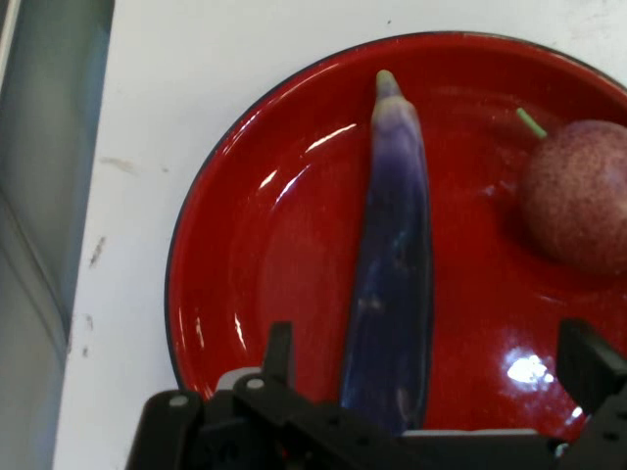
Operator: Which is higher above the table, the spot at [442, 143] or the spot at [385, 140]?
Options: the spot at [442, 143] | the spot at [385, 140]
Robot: the spot at [385, 140]
